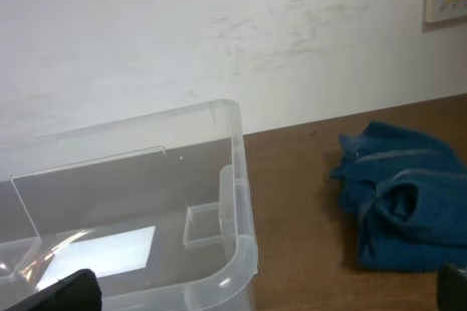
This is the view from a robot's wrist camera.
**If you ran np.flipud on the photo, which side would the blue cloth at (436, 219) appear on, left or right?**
right

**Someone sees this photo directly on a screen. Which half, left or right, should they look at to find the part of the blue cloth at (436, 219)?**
right

